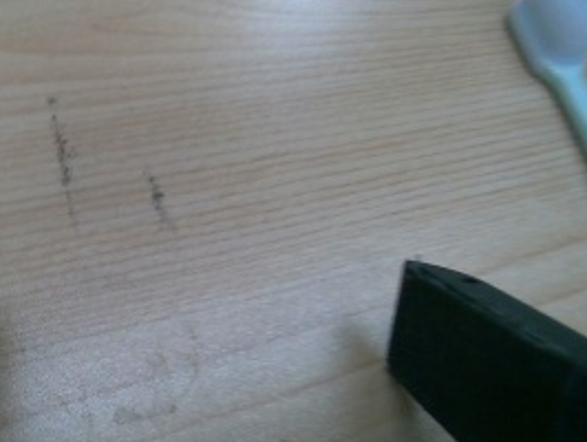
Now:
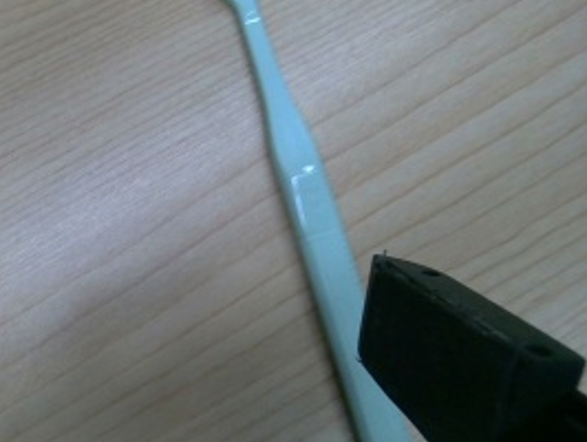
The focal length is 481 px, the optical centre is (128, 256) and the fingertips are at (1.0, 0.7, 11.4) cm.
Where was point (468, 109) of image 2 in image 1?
out of view
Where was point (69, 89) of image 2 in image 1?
[357, 113]
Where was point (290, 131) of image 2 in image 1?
out of view
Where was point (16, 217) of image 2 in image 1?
[281, 222]
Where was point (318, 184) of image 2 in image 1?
out of view
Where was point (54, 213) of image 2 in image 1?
[333, 229]
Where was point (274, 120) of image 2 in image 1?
out of view
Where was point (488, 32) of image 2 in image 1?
out of view
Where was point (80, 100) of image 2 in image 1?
[369, 126]
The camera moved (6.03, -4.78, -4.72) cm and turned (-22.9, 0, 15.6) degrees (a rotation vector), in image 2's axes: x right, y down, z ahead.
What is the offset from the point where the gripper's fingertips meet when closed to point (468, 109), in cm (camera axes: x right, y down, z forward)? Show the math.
In image 1: out of view, so can't triangulate
Estimated depth: about 13.8 cm
Right of the camera: about 9.9 cm
Down from the camera: about -4.3 cm
From the fingertips = (right, down, depth) - fingertips = (9.9, -4.3, 13.8) - (1.0, 0.7, 11.4) = (8.9, -5.0, 2.4) cm
Between the fingers? no
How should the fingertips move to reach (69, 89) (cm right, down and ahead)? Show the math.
In image 1: (357, 113)
Lens distortion: small
Corrected for the turn = (357, 113) rotated by (22.9, 0, -15.6) degrees = (329, -219)
Shift in y = -219 - 89 = -308 px
Pixels from centre = -219 - 256 = -475 px
Depth = (focal length * move down - pixels from centre * move ahead) / shift = (481 * (-4.78) - (-475) * (-4.72)) / (-308) = (-2299.18 - 2242) / (-308) = -4541.18 / (-308) = 14.7 cm
Right of the camera = (x - centre x) * depth / focal length = (69 - 128) * 14.7 / 481 = -1.8 cm
Down from the camera = (y - centre y) * depth / focal length = (89 - 256) * 14.7 / 481 = -5.1 cm
From the fingertips = (right, down, depth) - fingertips = (-1.8, -5.1, 14.7) - (1.0, 0.7, 11.4) = (-2.8, -5.8, 3.3) cm
Between the fingers? no
